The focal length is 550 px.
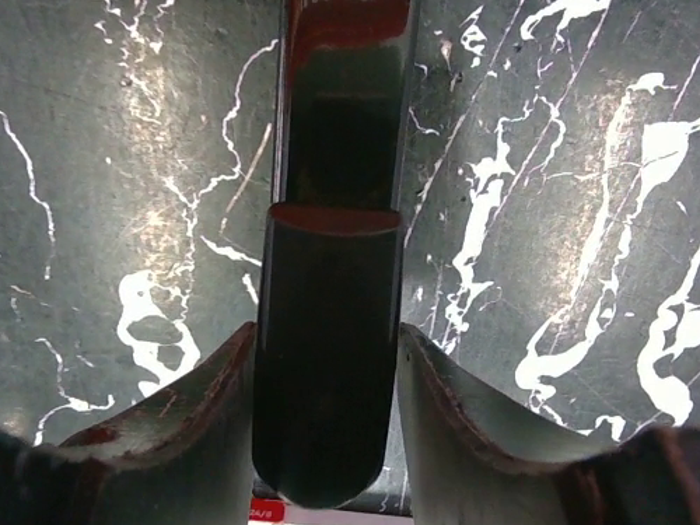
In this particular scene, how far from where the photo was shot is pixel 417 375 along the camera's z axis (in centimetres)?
11.1

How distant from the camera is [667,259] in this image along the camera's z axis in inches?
6.56

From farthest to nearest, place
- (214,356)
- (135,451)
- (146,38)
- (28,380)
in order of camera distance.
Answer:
(28,380)
(146,38)
(214,356)
(135,451)

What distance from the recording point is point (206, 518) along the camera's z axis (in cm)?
8.0

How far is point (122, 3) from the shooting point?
0.442ft

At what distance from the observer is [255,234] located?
161 mm

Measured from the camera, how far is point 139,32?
0.138 m

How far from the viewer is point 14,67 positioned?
140mm

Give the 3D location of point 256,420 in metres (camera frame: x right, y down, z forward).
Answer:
(-0.022, 0.038, 0.129)

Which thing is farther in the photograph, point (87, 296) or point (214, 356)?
point (87, 296)

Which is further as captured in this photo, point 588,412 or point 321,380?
point 588,412

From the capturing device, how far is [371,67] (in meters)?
0.119

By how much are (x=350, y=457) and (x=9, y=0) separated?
0.461 feet

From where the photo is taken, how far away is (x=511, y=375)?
0.184m

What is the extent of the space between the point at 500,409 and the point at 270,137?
9.5cm

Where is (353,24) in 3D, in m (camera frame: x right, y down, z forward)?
(0.001, -0.050, 0.116)

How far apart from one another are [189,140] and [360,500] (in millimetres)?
146

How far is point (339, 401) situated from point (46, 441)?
13.6 cm

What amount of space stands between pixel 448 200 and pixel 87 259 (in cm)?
10.9

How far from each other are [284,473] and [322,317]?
4.0 centimetres

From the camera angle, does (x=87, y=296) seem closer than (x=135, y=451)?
No

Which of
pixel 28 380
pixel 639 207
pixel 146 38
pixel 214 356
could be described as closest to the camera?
pixel 214 356

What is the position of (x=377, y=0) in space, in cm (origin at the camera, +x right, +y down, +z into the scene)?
(0.6, -5.5, 11.6)
